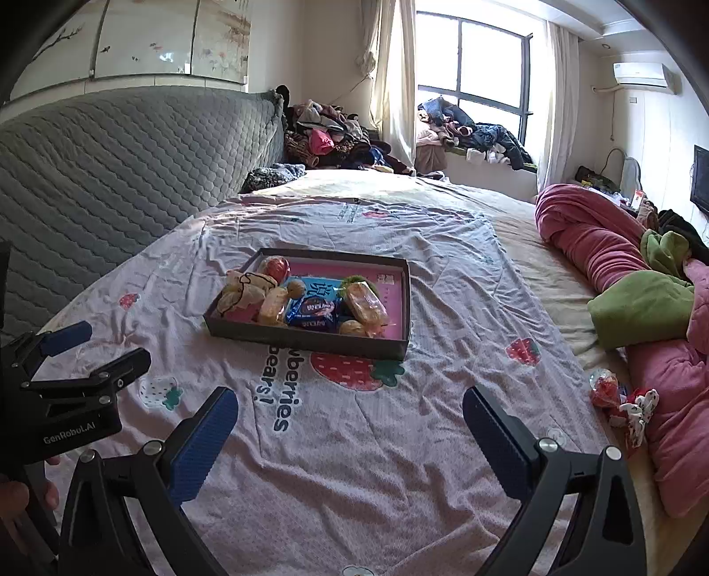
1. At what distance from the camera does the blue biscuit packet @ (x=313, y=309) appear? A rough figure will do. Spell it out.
Thirty-nine centimetres.
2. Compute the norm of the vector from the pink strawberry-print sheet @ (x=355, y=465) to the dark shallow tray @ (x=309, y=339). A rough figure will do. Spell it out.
Eighteen centimetres.
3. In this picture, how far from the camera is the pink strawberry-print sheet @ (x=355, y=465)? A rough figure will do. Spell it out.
Twenty-three centimetres.
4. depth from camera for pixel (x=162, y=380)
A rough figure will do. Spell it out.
Twenty-nine centimetres.
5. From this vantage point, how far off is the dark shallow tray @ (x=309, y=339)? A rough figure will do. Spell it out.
Thirty-six centimetres.
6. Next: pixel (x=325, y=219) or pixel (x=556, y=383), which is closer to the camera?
Pixel (x=556, y=383).
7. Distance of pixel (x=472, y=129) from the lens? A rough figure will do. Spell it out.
Two hundred twenty-two centimetres.
